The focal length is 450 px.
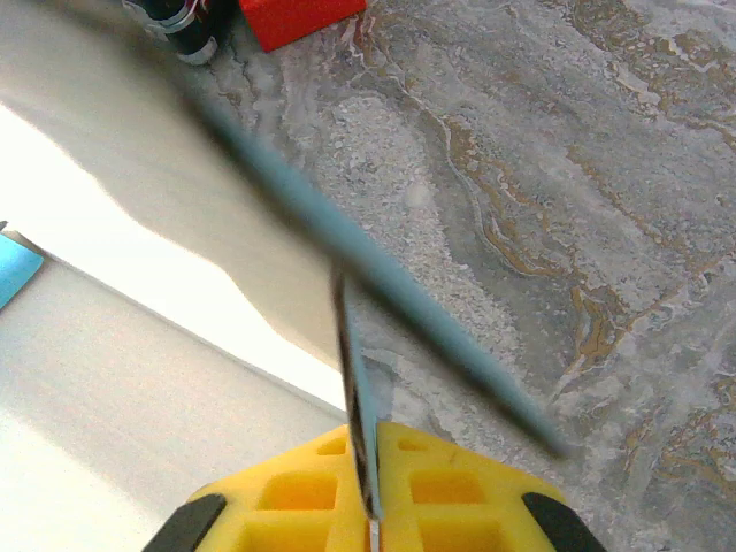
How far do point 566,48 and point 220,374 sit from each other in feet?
0.726

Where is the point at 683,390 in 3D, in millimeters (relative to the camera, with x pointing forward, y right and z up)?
(168, 119, -43)

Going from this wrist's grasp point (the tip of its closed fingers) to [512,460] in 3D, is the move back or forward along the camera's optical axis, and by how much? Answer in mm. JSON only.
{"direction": "forward", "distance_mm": 78}

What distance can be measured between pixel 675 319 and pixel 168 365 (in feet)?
0.703

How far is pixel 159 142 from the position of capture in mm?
246

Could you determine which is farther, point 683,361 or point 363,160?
point 363,160

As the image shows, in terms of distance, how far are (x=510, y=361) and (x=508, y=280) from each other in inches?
1.34

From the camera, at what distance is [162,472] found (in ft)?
0.622

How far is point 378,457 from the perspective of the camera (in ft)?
0.248

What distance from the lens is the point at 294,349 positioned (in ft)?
0.649

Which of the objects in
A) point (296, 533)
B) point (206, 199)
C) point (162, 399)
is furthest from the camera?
point (206, 199)

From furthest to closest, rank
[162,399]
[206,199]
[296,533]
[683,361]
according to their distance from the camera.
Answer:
1. [206,199]
2. [162,399]
3. [683,361]
4. [296,533]

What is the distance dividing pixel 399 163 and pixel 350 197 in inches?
1.10

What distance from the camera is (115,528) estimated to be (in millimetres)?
187

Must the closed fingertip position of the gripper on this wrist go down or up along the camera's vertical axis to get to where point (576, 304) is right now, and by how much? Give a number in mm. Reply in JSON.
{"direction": "up", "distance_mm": 24}

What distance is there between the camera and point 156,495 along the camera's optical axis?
18.8 cm

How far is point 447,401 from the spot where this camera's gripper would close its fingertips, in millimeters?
94

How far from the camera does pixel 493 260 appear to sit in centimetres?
19.2

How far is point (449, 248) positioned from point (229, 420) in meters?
0.120

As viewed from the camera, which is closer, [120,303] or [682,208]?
[682,208]

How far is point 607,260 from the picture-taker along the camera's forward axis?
0.606ft

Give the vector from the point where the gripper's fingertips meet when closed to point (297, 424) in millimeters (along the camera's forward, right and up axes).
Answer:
(94, -31, -27)

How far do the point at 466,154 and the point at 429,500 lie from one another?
0.166 m

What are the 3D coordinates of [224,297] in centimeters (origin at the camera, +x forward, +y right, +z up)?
(20.9, -6.7, -1.0)

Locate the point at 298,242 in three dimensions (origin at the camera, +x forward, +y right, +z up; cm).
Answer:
(21.6, -3.4, 1.7)

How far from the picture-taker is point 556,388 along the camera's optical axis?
175mm
